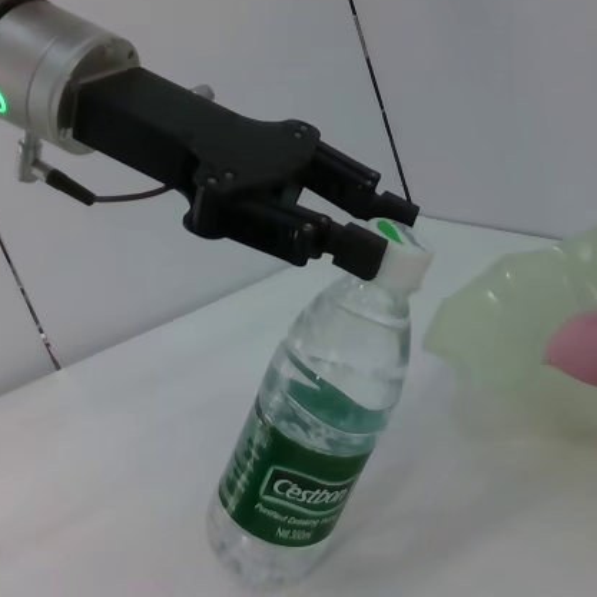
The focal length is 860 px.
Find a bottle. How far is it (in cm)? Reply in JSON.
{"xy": [331, 390], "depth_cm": 36.2}
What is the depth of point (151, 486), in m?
0.55
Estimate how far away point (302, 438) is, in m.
0.37
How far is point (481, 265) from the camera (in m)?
0.77
